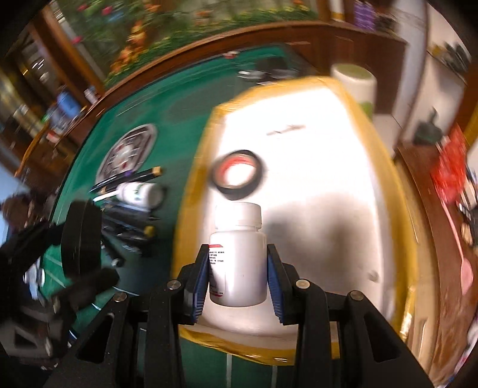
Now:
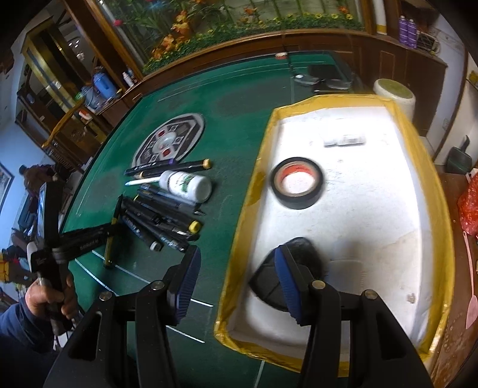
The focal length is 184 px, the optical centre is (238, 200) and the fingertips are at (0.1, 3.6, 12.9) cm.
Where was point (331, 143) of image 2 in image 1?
[272, 131]
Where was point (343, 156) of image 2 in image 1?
[286, 142]
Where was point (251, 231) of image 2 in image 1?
[195, 227]
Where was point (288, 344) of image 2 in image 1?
[243, 333]
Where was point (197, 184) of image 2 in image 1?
[147, 191]
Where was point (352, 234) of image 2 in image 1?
[297, 217]
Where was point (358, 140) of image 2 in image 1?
[300, 124]
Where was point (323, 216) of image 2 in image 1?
[266, 203]
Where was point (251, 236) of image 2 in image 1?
[195, 232]
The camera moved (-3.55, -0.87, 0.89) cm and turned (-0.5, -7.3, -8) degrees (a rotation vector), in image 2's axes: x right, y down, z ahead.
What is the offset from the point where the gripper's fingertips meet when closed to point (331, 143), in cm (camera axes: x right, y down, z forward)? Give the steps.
Match in image 1: (272, 131)
Lens distortion: too large to triangulate
Depth ~ 20.4 cm
Right of the camera ~ 11.9 cm
Down from the camera ~ -7.3 cm
From the fingertips = (right, down, depth) - fingertips = (11.9, -7.3, 20.4) - (0.1, 3.6, 12.9) = (11.8, -10.9, 7.5) cm
Is that point where the fingertips would close? no
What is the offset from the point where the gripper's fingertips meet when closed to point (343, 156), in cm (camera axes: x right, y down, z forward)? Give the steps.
Match in image 1: (286, 142)
Lens distortion: too large to triangulate
Depth ~ 19.4 cm
Right of the camera ~ 12.9 cm
Down from the camera ~ -5.5 cm
From the fingertips = (right, down, depth) - fingertips = (12.9, -5.5, 19.4) - (0.1, 3.6, 12.9) = (12.8, -9.1, 6.5) cm
Is that point where the fingertips would close? no
